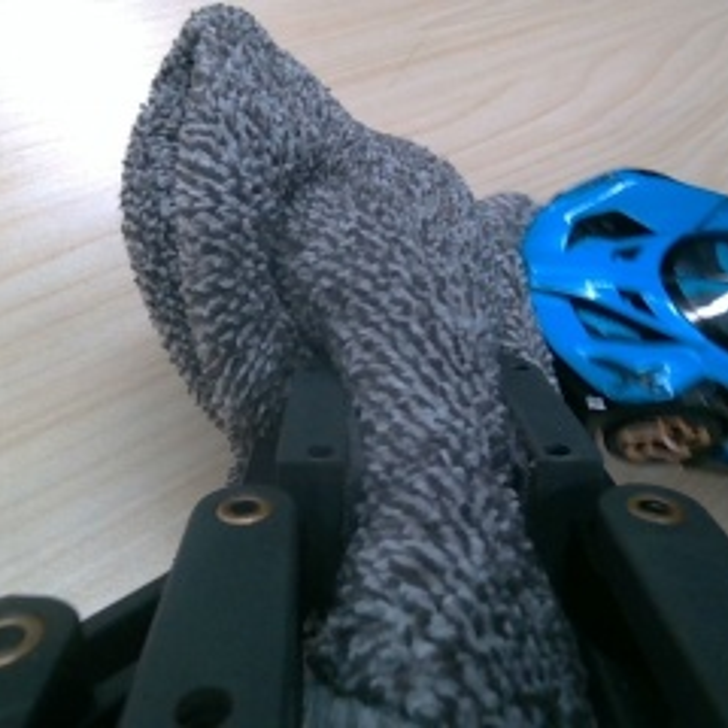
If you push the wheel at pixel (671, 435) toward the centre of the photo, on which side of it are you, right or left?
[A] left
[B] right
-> B
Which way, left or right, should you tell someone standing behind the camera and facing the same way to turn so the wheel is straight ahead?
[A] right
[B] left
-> A
